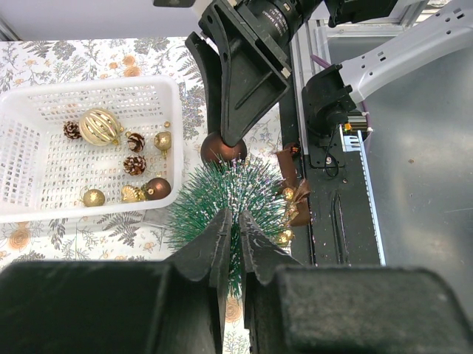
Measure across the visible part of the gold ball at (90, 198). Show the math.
Actual span ≈ 3.8 cm
Opposite edges: (83, 198), (104, 198)
Apparent span = 104 - 83 = 21 px
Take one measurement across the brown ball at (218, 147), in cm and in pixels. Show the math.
Actual span ≈ 4.5 cm
Opposite edges: (201, 147), (246, 147)
Apparent span = 246 - 201 = 45 px
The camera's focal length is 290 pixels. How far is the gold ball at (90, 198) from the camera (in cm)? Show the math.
Depth = focal length · actual span / apparent span = 290 · 3.8 / 21 = 52.5 cm
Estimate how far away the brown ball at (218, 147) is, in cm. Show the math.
Depth = focal length · actual span / apparent span = 290 · 4.5 / 45 = 29.0 cm
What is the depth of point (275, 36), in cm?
28.0
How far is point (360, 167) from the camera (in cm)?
59.0
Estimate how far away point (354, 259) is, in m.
0.527
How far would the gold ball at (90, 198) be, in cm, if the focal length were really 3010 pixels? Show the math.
Depth = focal length · actual span / apparent span = 3010 · 3.8 / 21 = 544.7 cm
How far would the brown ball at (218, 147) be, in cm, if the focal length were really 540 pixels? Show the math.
Depth = focal length · actual span / apparent span = 540 · 4.5 / 45 = 54.0 cm
